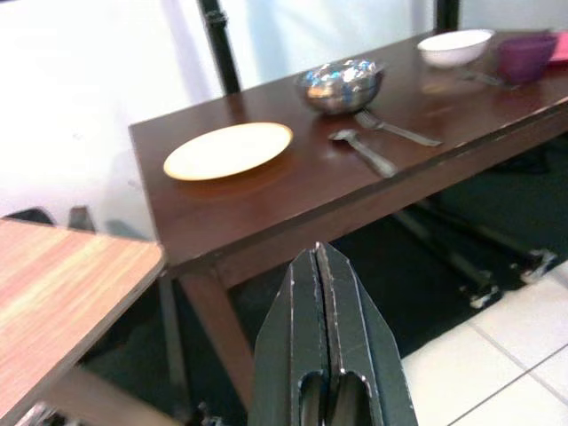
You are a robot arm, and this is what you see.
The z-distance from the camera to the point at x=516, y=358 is 84.9cm.
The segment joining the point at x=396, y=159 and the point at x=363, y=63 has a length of 27.4cm.
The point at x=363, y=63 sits 65.6cm from the camera.
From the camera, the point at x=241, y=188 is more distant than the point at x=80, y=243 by 9.8cm.
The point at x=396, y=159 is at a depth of 47.2cm.
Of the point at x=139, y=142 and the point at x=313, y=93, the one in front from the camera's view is the point at x=313, y=93.
